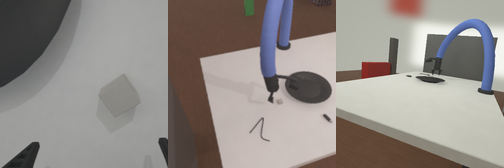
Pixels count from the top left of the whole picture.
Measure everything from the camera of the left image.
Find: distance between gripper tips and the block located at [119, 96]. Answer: ~0.034m
